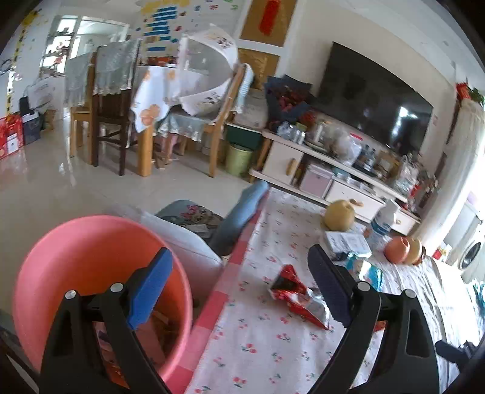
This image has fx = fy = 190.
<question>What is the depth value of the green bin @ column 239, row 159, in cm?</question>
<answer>151.1cm.</answer>
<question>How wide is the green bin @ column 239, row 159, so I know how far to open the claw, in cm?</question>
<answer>Probably around 20.9cm.</answer>
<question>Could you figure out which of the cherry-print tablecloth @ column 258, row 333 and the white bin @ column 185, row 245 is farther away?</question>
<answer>The white bin is further.</answer>
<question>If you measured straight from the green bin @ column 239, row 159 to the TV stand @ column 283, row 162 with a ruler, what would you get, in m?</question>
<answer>Close to 0.359m.</answer>
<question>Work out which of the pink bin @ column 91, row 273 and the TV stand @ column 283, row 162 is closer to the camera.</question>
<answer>The pink bin is in front.</answer>
